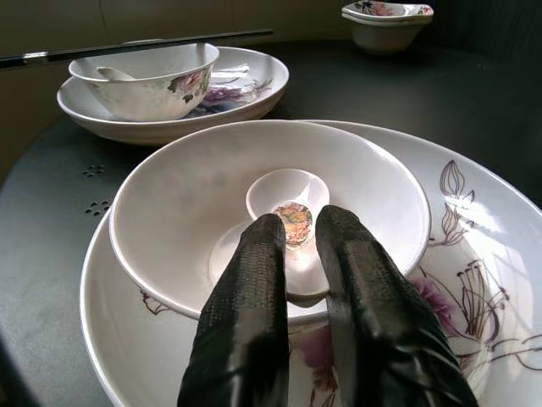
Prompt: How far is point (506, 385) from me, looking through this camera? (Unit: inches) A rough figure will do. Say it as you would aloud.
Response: Five inches.

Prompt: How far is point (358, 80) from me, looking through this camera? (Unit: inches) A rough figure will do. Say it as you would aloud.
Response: Seventeen inches.

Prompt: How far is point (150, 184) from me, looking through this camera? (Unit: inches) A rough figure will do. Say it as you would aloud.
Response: Six inches.

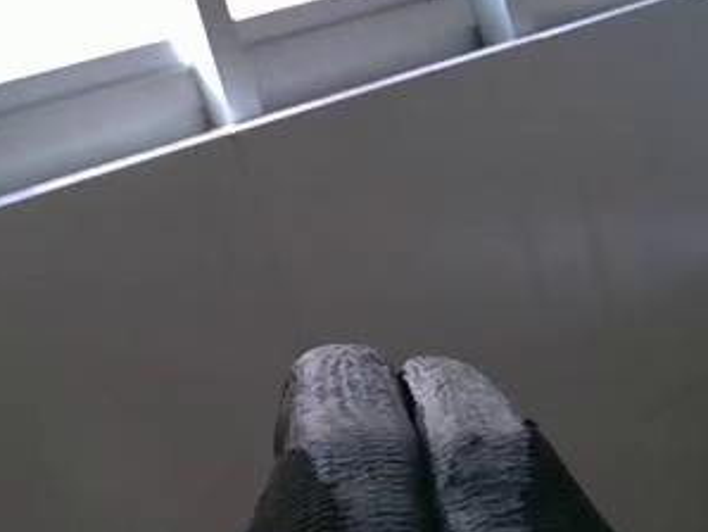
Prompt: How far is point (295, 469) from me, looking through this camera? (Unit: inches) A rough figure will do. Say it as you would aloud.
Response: Three inches.

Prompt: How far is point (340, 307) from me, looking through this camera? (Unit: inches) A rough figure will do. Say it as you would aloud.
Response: Seventeen inches.

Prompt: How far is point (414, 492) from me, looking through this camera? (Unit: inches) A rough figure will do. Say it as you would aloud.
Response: Three inches.

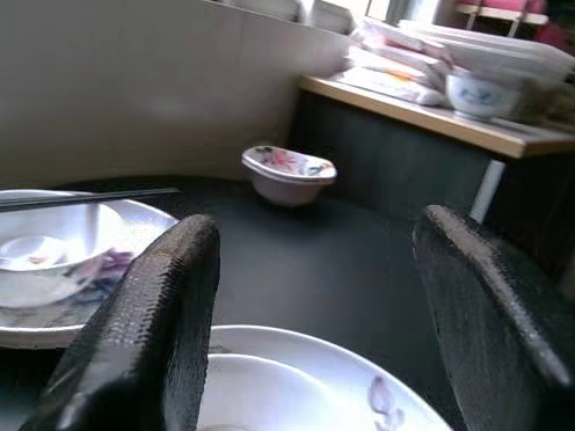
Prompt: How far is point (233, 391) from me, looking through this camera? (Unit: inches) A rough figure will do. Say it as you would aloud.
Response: Ten inches.

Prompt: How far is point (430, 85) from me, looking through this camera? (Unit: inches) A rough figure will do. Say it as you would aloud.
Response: Thirty inches.

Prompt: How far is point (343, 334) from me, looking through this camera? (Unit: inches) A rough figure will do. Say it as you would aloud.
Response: Fifteen inches.

